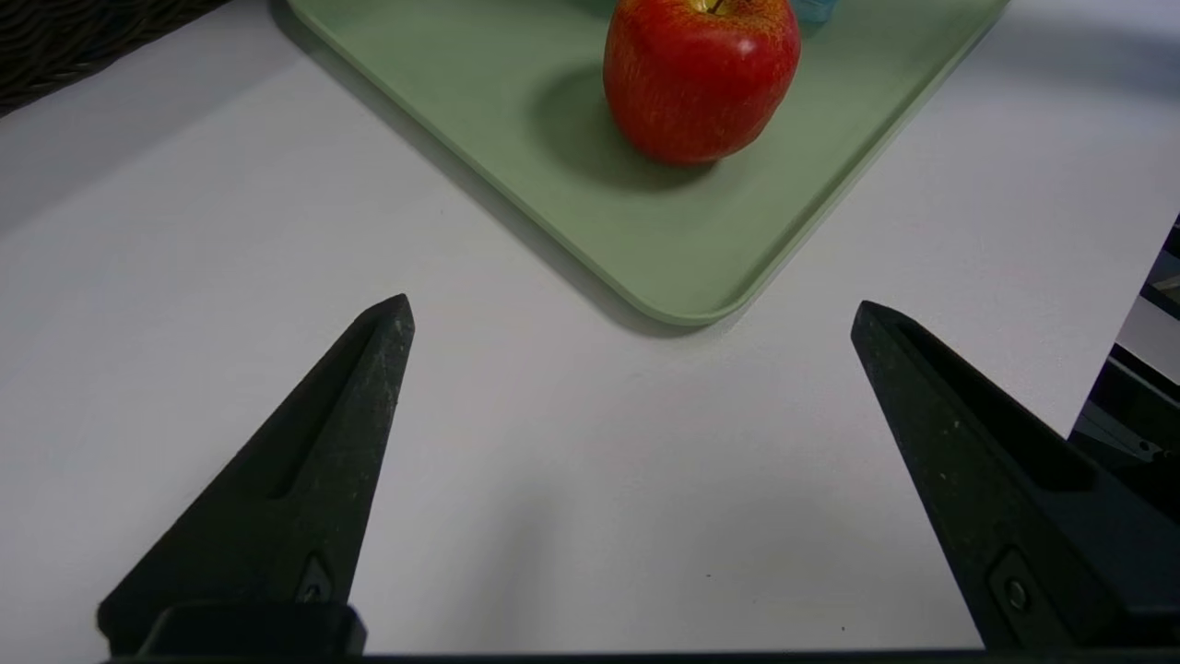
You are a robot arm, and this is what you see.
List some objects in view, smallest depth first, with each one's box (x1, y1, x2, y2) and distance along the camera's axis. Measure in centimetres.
red apple: [604, 0, 801, 165], 22.0 cm
green tray: [289, 0, 1007, 326], 27.9 cm

